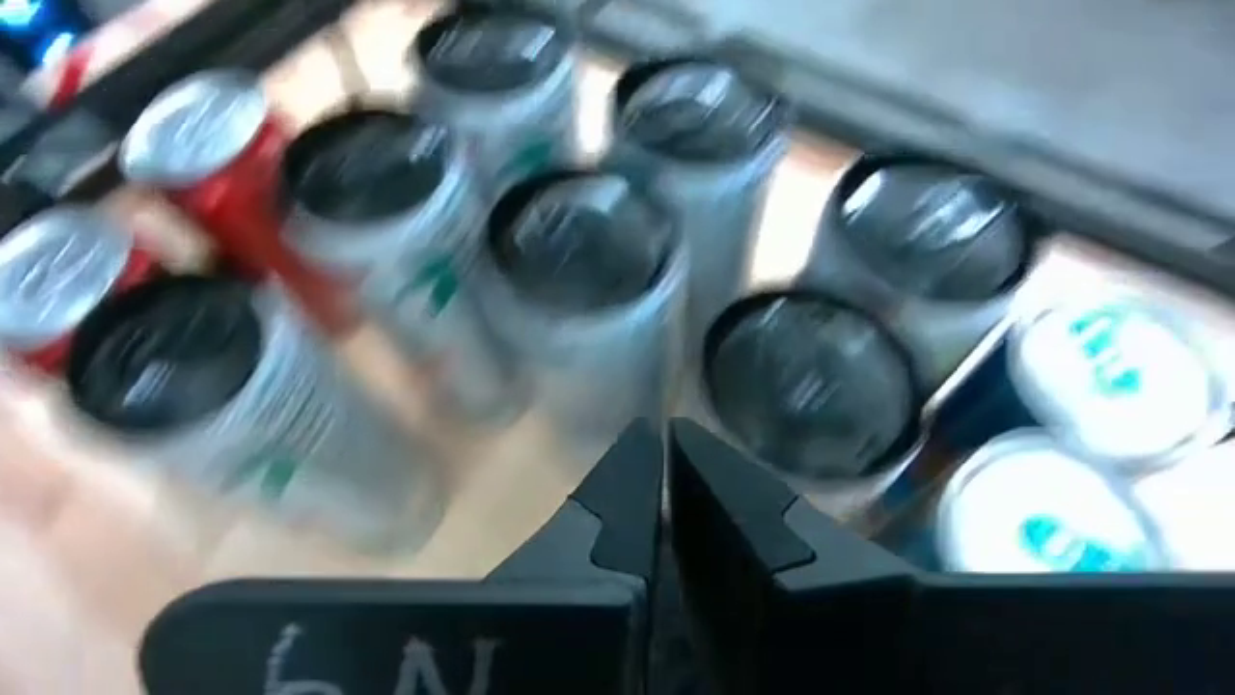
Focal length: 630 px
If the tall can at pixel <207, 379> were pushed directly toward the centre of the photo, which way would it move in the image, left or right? right
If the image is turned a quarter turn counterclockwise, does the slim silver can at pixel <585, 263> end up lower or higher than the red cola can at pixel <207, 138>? higher
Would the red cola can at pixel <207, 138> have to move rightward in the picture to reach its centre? yes
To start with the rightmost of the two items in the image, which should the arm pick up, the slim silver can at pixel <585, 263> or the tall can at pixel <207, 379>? the slim silver can
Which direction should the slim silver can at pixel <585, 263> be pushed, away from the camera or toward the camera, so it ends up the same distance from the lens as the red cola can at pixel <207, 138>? away from the camera
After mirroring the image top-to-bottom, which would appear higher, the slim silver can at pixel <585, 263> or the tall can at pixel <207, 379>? the tall can
